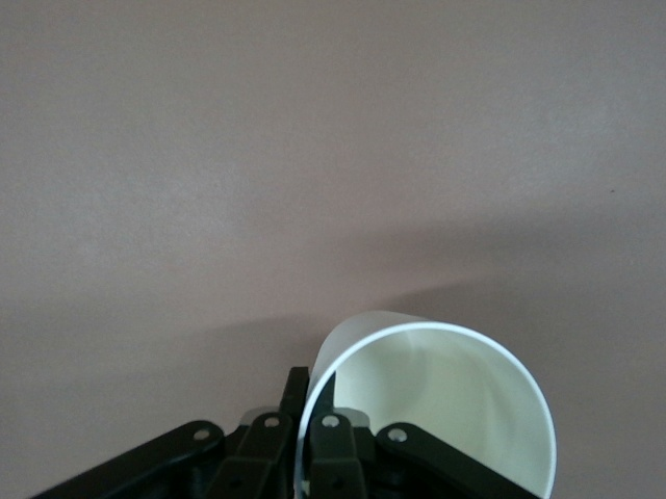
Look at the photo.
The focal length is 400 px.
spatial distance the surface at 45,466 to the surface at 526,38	41 centimeters
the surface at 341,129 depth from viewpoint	25 centimeters
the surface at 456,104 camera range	25 centimeters
